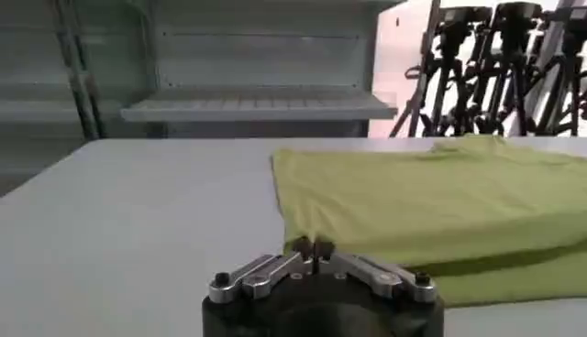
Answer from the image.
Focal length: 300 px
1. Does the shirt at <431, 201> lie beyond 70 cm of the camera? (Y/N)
N.
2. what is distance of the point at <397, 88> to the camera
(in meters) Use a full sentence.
The z-distance from the camera to the point at <397, 88> is 1.392 m.
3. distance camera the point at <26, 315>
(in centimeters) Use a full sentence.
Along the camera's viewing axis, the point at <26, 315> is 20.2 cm out.
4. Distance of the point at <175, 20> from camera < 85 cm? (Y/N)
N.
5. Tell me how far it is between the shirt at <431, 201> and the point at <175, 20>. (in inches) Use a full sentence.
In the real scene, the shirt at <431, 201> and the point at <175, 20> are separated by 47.8 in, point to point.
